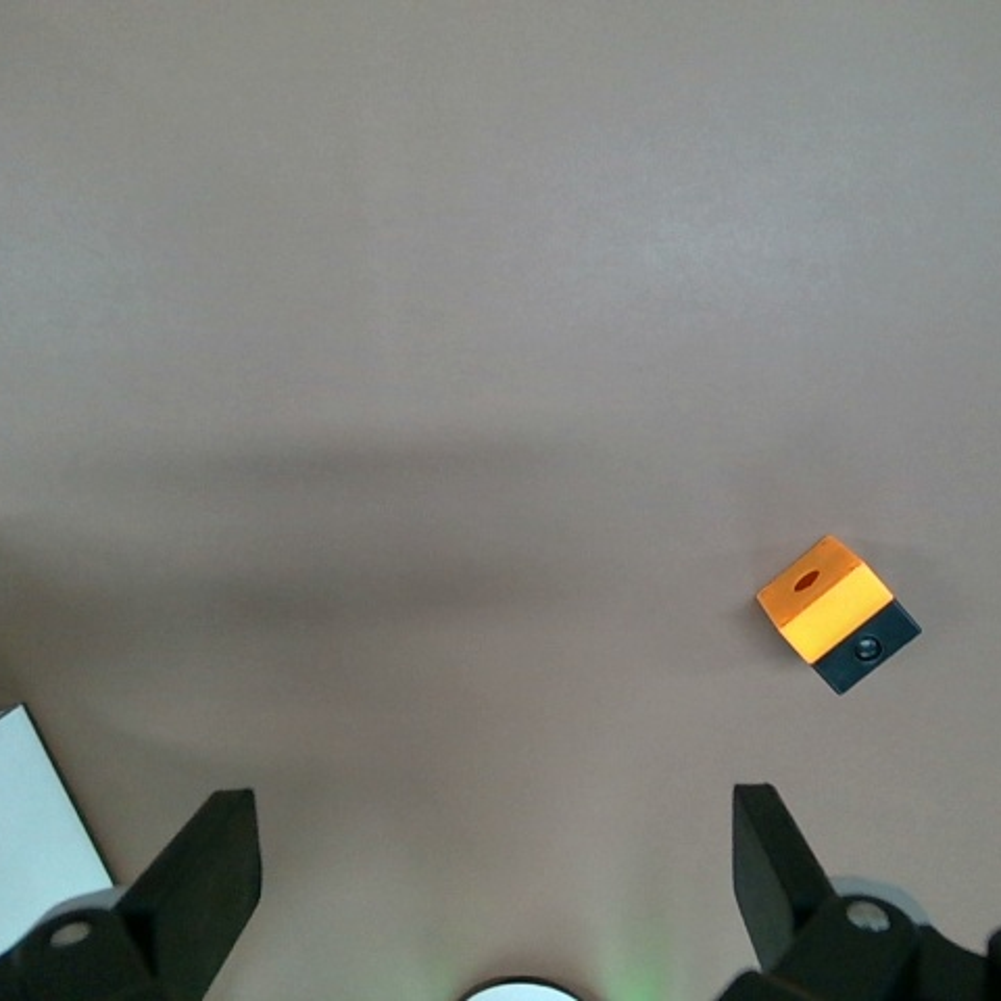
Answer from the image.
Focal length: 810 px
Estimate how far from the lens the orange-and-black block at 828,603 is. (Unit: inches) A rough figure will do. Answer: Roughly 21 inches.
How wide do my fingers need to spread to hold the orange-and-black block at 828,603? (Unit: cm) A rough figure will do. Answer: Roughly 9 centimetres.
